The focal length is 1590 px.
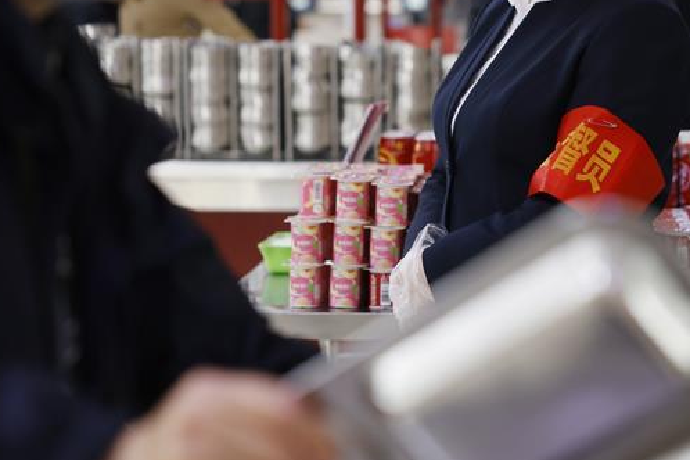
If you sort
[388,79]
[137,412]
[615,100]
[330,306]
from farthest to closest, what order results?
[388,79] > [330,306] > [615,100] > [137,412]

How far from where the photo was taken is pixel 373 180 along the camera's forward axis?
3.15m

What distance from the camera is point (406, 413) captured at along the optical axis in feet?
2.82

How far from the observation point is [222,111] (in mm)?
4851

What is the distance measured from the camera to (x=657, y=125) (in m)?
2.39

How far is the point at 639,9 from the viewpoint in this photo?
7.85ft

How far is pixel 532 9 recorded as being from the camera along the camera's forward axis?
2584 millimetres

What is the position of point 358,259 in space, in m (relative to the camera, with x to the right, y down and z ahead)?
(0.03, 0.06, 3.08)

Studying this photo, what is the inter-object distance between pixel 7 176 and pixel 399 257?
6.67 feet

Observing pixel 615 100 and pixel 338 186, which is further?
pixel 338 186

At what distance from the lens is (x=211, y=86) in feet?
15.7

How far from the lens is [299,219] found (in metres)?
3.16

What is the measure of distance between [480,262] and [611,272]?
65.0 inches

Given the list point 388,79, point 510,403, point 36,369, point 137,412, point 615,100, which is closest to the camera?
point 510,403

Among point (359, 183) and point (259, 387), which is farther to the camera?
point (359, 183)

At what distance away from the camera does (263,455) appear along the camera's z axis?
822mm

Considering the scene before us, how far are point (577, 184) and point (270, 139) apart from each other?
8.36ft

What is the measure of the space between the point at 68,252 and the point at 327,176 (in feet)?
6.73

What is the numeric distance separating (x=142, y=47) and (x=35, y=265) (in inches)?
152

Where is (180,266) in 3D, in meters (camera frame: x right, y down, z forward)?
(-0.13, 0.03, 1.27)

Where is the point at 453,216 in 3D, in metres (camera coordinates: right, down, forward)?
(0.18, -0.02, 2.59)

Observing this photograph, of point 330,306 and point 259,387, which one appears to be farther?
point 330,306

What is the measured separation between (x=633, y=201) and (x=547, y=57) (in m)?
0.26
